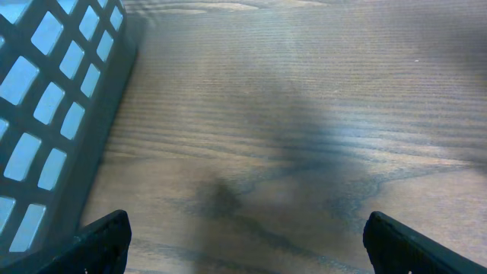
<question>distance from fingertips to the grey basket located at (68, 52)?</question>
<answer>approximately 0.163 meters</answer>
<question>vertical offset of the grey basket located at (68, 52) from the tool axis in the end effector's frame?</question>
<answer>0.051 meters up</answer>
